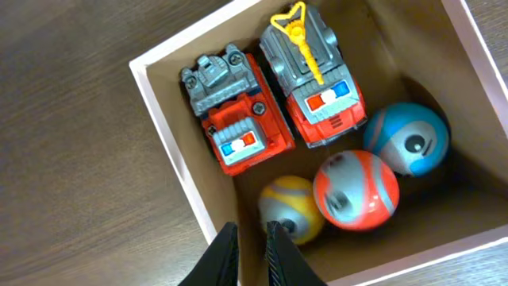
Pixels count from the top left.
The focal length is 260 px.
Query: L/R offset to the orange ball @ (x=355, y=191) from the tips? I need it in inches. Reply in plain English.
Result: About 3 in right.
Query: What's the sideways correction so the jaws line up with the blue ball @ (x=409, y=139)? I need it in inches. Reply in plain English.
Result: Roughly 5 in right.
Query: Does the yellow ball @ (x=289, y=208) lie left or right of the jaws? Reply in plain English.
Result: Looks like right.
